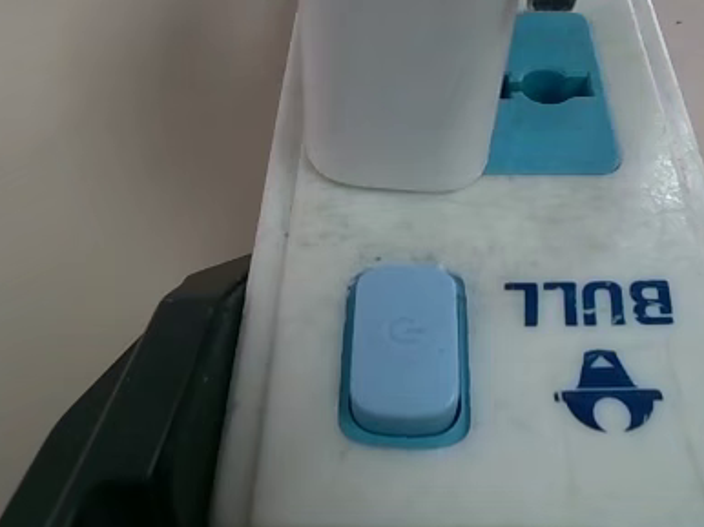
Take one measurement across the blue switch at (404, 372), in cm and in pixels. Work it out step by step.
Real size ~ 2.0 cm
Opposite edges: (404, 265), (404, 445)
Size in pixels = 445 - 265 = 180 px
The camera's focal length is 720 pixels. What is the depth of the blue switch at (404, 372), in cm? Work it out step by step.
Distance = focal length * real size / size in pixels = 720 * 2.0 / 180 = 8.0 cm
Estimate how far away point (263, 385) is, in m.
0.076
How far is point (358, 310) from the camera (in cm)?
7.8
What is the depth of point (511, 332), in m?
0.081
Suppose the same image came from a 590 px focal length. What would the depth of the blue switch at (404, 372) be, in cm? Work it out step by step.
Distance = focal length * real size / size in pixels = 590 * 2.0 / 180 = 6.6 cm
